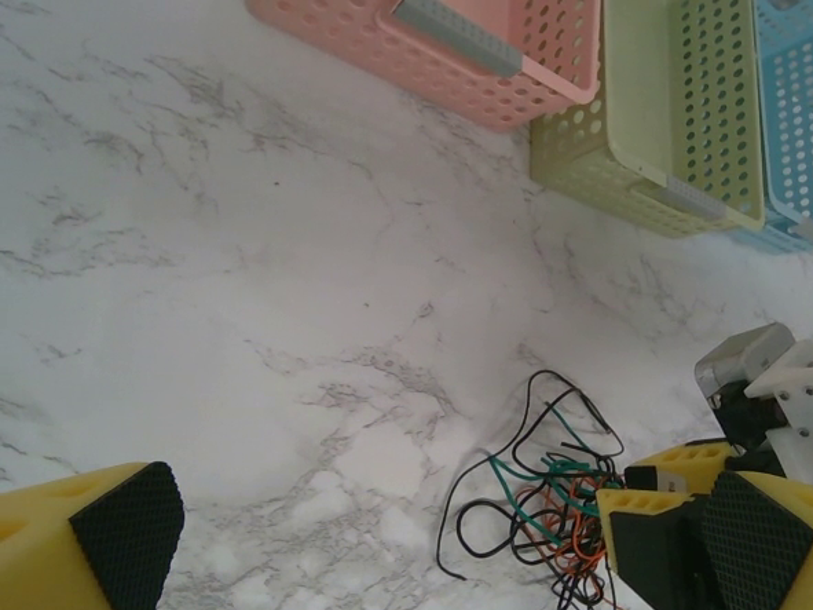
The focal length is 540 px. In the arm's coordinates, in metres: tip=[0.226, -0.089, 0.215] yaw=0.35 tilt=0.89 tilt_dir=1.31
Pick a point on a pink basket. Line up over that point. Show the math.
Pink basket: pixel (555, 33)
Going straight down, the gripper lands at: (198, 448)
Error right in the picture ~ 0.199 m
Error up in the picture ~ 0.287 m
Picture right, in the arm's axes = (cos(yaw), sin(yaw)) = (cos(0.35), sin(0.35)) = (0.939, 0.343)
Picture up, in the arm's axes = (-sin(yaw), cos(yaw)) = (-0.343, 0.939)
Move = error right * picture right + error up * picture up = 0.199 * (0.939, 0.343) + 0.287 * (-0.343, 0.939) = (0.088, 0.338) m
Goal = tip + move = (0.226, -0.089) + (0.088, 0.338) = (0.314, 0.249) m
Length of the move = sqrt(0.088**2 + 0.338**2) = 0.349 m
Lined up already (within 0.02 m)? 0.349 >= 0.02, so no
